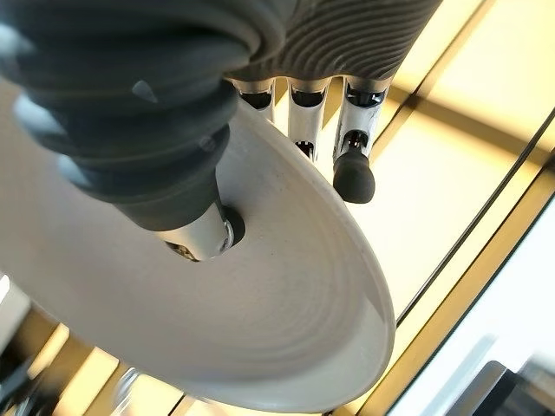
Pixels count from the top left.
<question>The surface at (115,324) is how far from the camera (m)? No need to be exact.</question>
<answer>Looks like 0.21 metres.</answer>
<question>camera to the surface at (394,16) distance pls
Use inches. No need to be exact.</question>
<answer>Roughly 3 inches from the viewpoint.</answer>
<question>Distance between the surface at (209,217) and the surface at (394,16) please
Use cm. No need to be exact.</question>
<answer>About 8 centimetres, straight-line.</answer>
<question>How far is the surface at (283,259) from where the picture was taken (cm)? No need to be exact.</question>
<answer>15 centimetres or so.</answer>
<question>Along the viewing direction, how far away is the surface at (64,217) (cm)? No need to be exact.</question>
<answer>Close to 18 centimetres.</answer>
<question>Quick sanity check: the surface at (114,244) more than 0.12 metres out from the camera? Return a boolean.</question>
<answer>True</answer>
